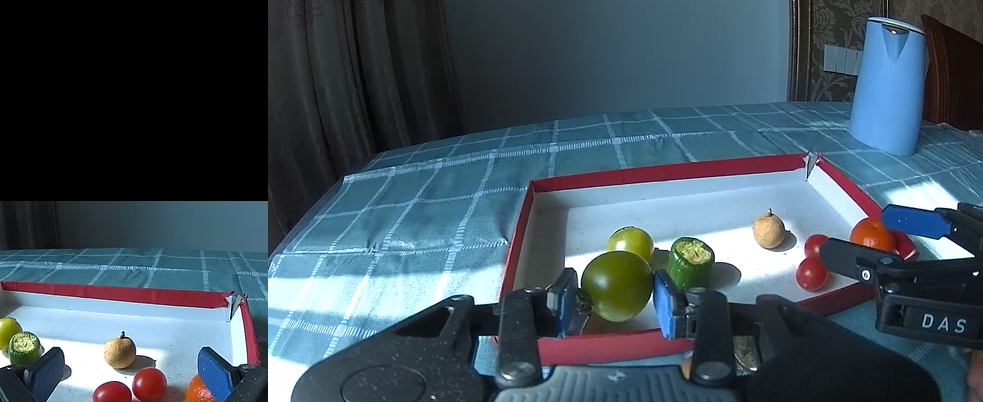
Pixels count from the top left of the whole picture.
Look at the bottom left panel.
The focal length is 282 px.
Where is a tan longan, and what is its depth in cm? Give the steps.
Location: (120, 353)
Edges: (105, 361), (134, 343)
Span in the image = sqrt((134 - 105)^2 + (361 - 343)^2) = 34 px
Real span ≈ 2.9 cm
Depth = focal length * real span / span in the image = 282 * 2.9 / 34 = 24.1 cm
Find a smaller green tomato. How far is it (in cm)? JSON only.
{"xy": [5, 332], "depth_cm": 25.6}
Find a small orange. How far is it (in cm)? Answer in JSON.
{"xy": [200, 397], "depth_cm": 17.2}
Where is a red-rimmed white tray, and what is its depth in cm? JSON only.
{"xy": [97, 292], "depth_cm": 33.9}
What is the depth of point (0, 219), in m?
1.026
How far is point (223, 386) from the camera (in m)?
0.097
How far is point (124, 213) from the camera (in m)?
1.203
